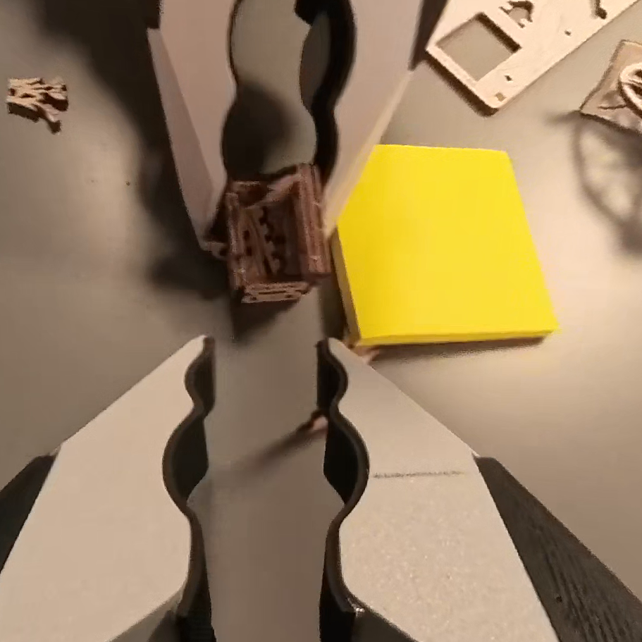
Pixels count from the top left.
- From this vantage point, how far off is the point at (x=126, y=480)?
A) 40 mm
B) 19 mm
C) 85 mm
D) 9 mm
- C
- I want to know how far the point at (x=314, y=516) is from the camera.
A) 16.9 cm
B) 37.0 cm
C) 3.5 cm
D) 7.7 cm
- A
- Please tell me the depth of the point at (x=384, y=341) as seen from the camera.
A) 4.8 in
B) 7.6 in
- B
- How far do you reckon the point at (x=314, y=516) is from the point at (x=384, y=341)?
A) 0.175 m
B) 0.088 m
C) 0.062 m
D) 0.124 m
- C
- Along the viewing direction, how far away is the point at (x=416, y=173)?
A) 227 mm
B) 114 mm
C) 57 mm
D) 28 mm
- A
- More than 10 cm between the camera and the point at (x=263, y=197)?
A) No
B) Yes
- B
